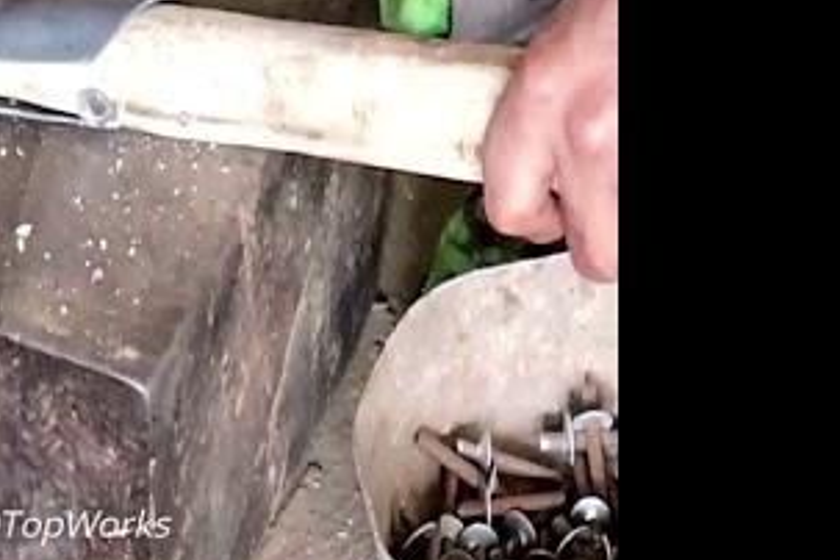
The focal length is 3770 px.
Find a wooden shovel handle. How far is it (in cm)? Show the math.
Pixel: (306, 87)
Edge pixels: (95, 65), (489, 109)
Size in pixels = √((489 − 95)² + (109 − 65)²) = 396 px
Actual size ≈ 14.4 cm
Distance from the camera = focal length × actual size ÷ size in pixels = 3770 × 14.4 ÷ 396 = 137.1 cm
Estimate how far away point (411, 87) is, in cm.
135.6
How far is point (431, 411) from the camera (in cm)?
150.0
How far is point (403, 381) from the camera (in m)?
1.48
